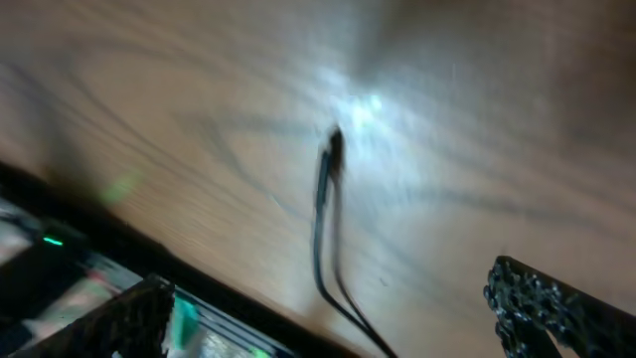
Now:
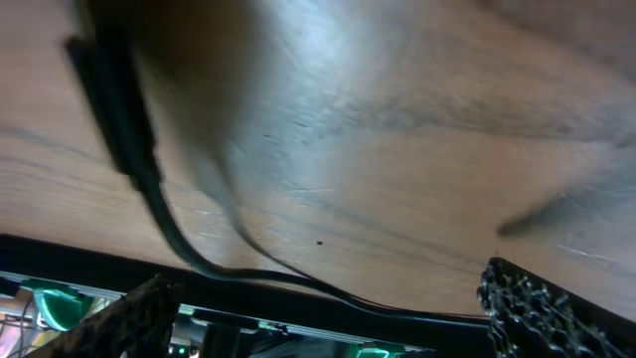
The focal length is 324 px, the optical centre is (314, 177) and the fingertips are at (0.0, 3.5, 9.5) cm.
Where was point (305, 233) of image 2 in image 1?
[376, 272]
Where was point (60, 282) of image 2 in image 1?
[194, 298]
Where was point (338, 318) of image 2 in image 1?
out of view
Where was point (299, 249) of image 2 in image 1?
[369, 288]
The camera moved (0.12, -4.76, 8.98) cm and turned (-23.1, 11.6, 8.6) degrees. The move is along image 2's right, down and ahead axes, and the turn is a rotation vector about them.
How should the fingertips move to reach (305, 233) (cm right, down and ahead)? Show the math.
Match in image 1: (376, 272)
Lens distortion: small
Corrected for the turn = (376, 272) rotated by (23.1, -11.6, -8.6) degrees = (311, 133)
Parallax in y = 133 − 233 = -100 px
Pixels from centre = 133 − 177 = -44 px
Depth = (focal length × move down − pixels from centre × move ahead) / parallax = (324 × (-4.76) − (-44) × 8.98) / (-100) = (-1542.24 − (-395.12)) / (-100) = -1147.12 / (-100) = 11.5 cm
Right of the camera = (x − centre x) × depth / focal length = (305 − 314) × 11.5 / 324 = -0.3 cm
Down from the camera = (y − centre y) × depth / focal length = (233 − 177) × 11.5 / 324 = 2.0 cm
From the fingertips = (right, down, depth) − fingertips = (-0.3, 2.0, 11.5) − (0.0, 3.5, 9.5) = (-0.3, -1.5, 2.0) cm
Between the fingers? no
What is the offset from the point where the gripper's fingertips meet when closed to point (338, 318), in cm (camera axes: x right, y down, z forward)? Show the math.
Match in image 1: out of view, so can't triangulate
Depth by eye ≈ 21.4 cm
Right of the camera = (x − centre x) × depth / focal length = (338 − 314) × 21.4 / 324 = 1.6 cm
Down from the camera = (y − centre y) × depth / focal length = (318 − 177) × 21.4 / 324 = 9.3 cm
From the fingertips = (right, down, depth) − fingertips = (1.6, 9.3, 21.4) − (0.0, 3.5, 9.5) = (1.6, 5.8, 11.9) cm
Between the fingers? no
